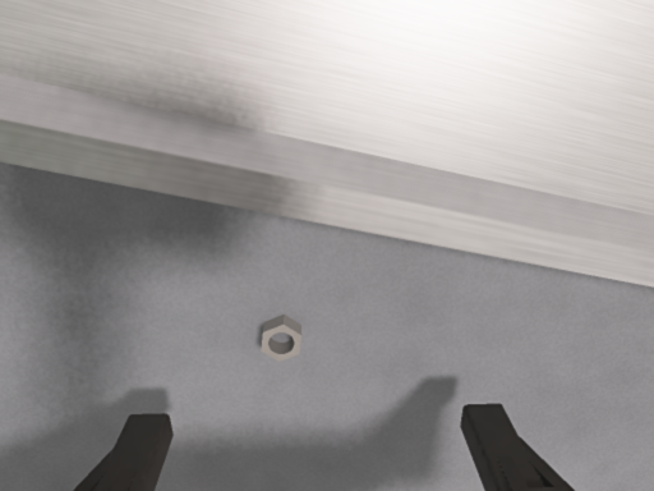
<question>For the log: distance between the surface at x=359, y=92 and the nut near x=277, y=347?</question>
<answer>6.5 centimeters</answer>
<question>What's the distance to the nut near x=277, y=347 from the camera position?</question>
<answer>11.8 centimeters</answer>
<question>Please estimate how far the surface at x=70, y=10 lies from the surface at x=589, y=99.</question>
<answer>10.6 centimeters</answer>
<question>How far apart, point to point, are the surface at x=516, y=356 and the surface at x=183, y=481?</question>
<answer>10.4 centimeters</answer>
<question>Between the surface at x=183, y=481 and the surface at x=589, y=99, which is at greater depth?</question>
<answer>the surface at x=183, y=481</answer>
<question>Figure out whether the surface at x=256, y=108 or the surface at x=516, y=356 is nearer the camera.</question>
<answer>the surface at x=256, y=108</answer>
